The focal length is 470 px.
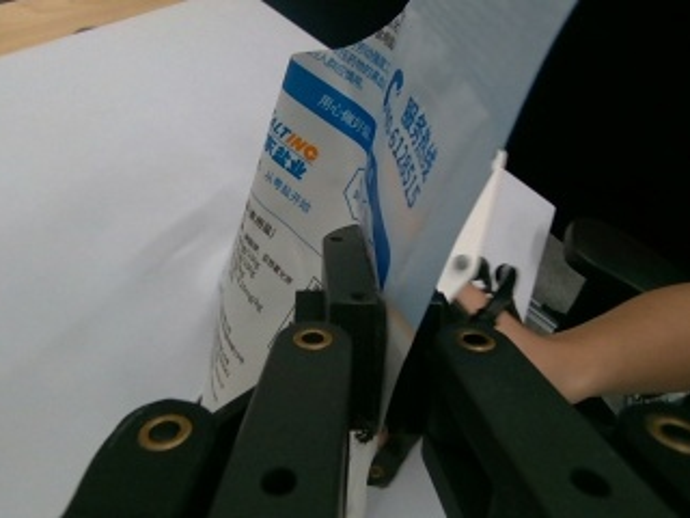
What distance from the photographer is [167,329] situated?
298 mm

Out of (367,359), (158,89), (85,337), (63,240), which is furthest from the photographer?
(158,89)

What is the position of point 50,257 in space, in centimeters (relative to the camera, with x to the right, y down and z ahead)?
(-19.1, -0.1, 29.2)

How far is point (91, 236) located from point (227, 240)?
3.80 inches

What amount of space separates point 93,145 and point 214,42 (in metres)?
0.223

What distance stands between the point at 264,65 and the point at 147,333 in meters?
0.358

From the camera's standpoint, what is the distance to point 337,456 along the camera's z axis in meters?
0.053

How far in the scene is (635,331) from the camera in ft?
1.115

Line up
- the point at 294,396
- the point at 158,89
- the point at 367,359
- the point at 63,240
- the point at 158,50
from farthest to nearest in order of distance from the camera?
the point at 158,50
the point at 158,89
the point at 63,240
the point at 367,359
the point at 294,396

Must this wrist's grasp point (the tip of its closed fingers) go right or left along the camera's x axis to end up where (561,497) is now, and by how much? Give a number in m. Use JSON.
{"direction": "right", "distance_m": 0.019}

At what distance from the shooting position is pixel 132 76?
16.69 inches

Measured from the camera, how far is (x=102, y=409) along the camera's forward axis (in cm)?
25.5

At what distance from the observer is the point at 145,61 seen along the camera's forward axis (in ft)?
1.461

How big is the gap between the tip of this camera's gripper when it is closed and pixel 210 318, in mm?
229

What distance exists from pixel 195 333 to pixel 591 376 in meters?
0.268

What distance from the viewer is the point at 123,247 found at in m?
0.319

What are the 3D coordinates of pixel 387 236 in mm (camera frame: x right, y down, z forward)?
(8, -4, 93)

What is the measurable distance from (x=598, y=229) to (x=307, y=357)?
1.544 feet

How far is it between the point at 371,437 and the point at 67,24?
544 millimetres

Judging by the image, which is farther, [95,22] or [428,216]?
[95,22]

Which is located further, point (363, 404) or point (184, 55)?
point (184, 55)

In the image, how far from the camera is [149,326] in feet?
0.964

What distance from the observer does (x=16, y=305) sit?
0.873 feet

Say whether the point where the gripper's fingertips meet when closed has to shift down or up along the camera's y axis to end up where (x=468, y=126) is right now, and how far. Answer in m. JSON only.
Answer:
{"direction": "up", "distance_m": 0.022}

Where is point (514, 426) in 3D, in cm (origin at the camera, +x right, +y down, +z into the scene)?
(2.0, 2.0, 5.8)

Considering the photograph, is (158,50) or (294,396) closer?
(294,396)

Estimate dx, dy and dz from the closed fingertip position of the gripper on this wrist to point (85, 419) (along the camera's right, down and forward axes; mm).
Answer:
(-146, 86, 136)
